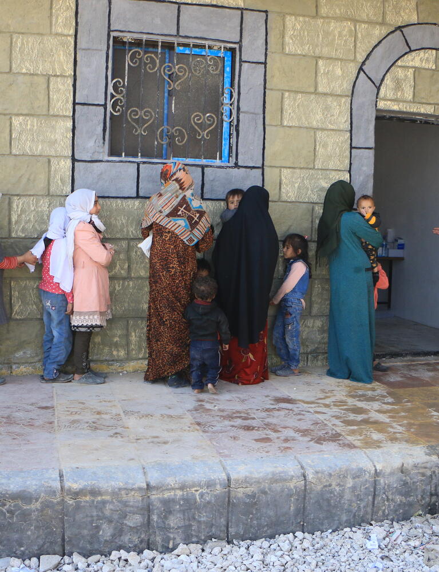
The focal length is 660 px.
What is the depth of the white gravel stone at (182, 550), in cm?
320.1
